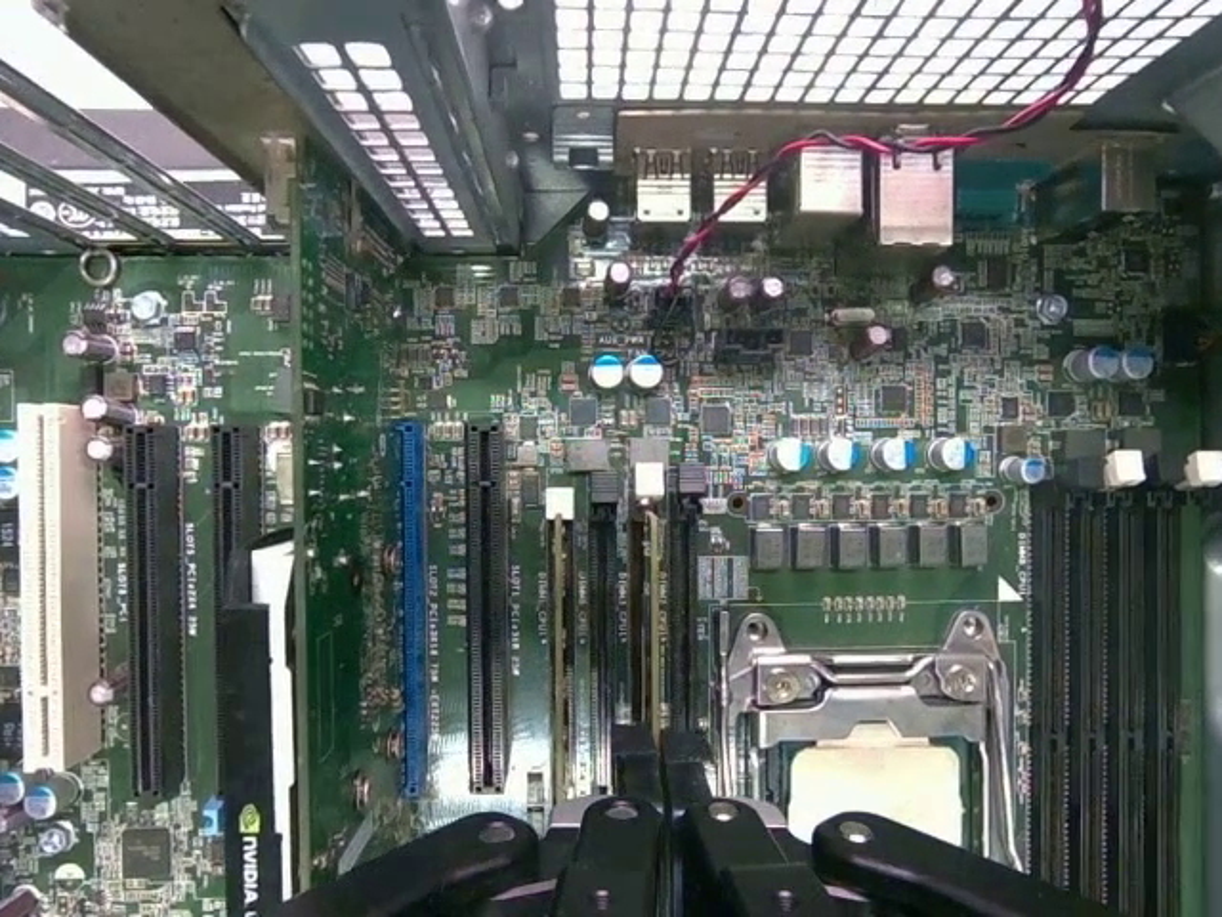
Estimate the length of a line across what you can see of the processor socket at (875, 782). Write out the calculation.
Actual size ≈ 4.3 cm
Endpoints: (790, 779), (960, 785)
Size in the image = sqrt((960 - 790)^2 + (785 - 779)^2) = 170 px
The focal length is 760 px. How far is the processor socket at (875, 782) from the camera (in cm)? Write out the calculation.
Distance from the camera = focal length * actual size / size in the image = 760 * 4.3 / 170 = 19.2 cm
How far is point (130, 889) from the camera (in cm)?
18.8
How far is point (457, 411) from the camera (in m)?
0.190
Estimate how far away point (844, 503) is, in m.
0.192
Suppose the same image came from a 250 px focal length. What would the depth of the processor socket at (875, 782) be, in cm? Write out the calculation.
Distance from the camera = focal length * actual size / size in the image = 250 * 4.3 / 170 = 6.3 cm
